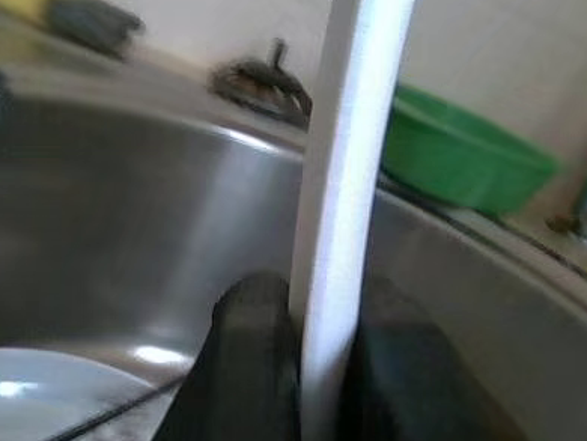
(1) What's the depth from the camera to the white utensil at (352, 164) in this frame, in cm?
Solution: 7.3 centimeters
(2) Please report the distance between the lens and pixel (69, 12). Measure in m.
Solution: 0.365 meters
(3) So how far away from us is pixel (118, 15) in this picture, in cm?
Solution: 38.4 centimeters
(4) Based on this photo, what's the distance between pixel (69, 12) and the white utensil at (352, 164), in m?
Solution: 0.346 meters
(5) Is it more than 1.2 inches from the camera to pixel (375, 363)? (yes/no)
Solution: Yes
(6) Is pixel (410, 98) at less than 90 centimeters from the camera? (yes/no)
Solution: Yes
